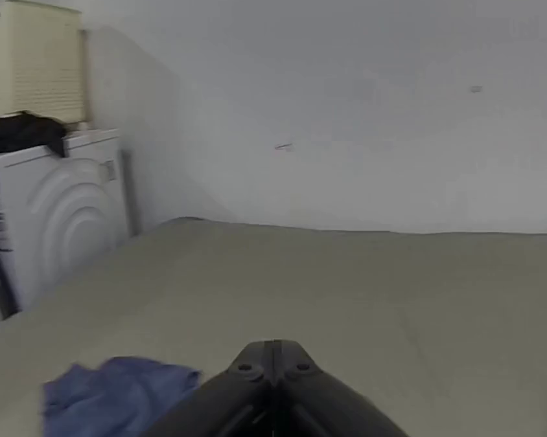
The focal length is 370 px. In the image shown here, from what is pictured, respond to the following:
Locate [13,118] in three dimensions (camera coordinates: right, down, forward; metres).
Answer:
(-0.774, -0.281, 0.888)

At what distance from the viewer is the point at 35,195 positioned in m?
0.859

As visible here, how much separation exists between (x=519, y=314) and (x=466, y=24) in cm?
87.2

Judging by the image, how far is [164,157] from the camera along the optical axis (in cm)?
135.5

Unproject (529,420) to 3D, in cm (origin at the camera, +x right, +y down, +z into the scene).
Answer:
(35.5, 29.3, 38.8)

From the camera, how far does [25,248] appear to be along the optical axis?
832 mm

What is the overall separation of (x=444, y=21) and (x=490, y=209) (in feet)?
2.088

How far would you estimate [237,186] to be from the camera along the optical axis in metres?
1.315

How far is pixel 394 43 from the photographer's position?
1029 millimetres

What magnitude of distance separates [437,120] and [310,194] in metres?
0.493

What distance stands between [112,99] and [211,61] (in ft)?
1.514

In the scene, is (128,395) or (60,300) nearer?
(128,395)

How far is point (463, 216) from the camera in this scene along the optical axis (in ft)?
3.751

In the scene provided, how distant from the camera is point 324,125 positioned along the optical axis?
1.170 meters

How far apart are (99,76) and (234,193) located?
0.745m

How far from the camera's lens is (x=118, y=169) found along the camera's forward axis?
1.235 meters

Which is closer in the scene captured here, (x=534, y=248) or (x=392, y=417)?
(x=392, y=417)

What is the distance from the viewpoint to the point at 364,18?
1.025m

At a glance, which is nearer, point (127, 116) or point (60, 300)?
point (60, 300)

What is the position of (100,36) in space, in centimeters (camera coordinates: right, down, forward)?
(-70.2, -72.4, 125.9)

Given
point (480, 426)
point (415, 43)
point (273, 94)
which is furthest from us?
point (273, 94)

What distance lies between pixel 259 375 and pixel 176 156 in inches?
52.33

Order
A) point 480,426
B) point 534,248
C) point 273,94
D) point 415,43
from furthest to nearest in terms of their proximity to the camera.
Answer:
point 273,94
point 415,43
point 534,248
point 480,426
